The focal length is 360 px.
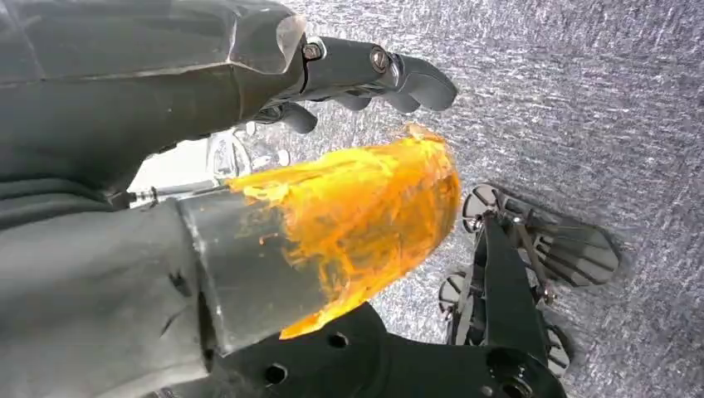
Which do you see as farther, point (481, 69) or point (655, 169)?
point (481, 69)

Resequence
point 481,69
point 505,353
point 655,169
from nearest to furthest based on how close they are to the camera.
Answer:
point 505,353, point 655,169, point 481,69

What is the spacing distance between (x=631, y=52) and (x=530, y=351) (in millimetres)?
440

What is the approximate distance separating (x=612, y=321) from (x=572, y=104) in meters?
0.329

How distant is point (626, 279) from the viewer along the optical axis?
0.503 meters

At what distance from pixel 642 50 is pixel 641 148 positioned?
0.413 ft

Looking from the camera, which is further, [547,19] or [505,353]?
[547,19]

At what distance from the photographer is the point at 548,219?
54.5 cm

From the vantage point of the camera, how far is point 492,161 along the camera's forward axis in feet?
2.063

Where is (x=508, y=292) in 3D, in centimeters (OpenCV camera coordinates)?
(14.4, 8.8, 33.8)

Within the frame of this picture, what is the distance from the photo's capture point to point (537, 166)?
57.4cm

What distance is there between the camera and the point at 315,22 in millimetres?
925

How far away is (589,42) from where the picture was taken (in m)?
0.500

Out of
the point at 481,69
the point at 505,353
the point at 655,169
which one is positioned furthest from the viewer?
the point at 481,69

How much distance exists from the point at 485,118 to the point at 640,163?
24.0 centimetres

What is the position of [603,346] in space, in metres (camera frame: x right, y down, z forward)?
(0.373, 0.221, 0.534)

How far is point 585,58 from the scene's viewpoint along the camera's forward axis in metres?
0.506

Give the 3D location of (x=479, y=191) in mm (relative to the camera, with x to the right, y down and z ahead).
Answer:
(219, -16, 642)

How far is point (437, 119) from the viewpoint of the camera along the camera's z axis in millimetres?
702

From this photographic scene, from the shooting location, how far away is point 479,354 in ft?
0.800

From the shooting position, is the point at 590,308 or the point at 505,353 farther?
the point at 590,308

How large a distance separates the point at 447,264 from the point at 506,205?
0.193 meters

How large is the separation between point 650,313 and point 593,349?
10.2cm
